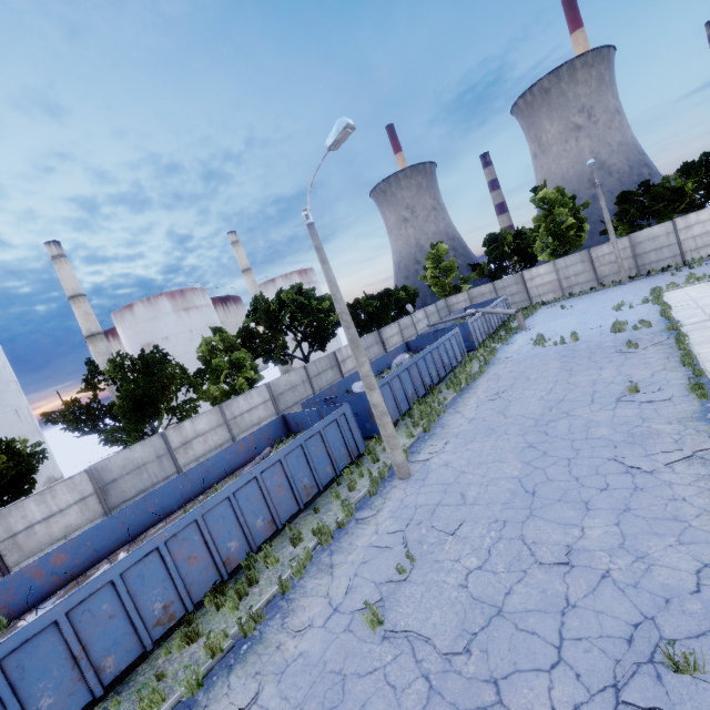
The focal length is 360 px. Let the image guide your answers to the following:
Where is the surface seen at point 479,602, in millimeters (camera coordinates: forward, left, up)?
(6277, -2207, -4384)

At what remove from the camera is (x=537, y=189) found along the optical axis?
34.8 m

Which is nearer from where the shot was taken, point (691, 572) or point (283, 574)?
point (691, 572)

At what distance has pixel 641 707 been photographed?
4.15 meters

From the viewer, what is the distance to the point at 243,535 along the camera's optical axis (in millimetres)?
10031

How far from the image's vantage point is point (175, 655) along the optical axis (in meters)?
7.72

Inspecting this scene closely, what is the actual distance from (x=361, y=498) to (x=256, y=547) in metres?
3.35

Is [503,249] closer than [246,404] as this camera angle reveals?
No

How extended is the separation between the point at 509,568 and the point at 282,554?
611 centimetres

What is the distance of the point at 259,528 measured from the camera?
34.2ft

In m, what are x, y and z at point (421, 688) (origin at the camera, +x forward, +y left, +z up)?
(5.28, -0.98, -4.96)

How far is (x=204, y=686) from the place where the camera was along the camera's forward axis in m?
6.69

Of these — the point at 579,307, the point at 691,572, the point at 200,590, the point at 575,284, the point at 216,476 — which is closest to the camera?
the point at 691,572

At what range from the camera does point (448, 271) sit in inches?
1641

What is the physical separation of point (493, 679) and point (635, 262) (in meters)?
35.8

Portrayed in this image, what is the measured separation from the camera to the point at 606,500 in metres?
7.50

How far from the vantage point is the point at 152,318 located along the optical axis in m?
46.4

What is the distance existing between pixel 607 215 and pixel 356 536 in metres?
33.4

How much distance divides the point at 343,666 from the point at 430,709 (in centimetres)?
171

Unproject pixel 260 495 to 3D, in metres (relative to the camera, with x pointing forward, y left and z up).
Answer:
(10.67, 2.85, -4.22)

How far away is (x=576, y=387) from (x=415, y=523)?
874cm

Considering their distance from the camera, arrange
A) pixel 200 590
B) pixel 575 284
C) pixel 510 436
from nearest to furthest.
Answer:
pixel 200 590 → pixel 510 436 → pixel 575 284

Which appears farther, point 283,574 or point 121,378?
point 121,378
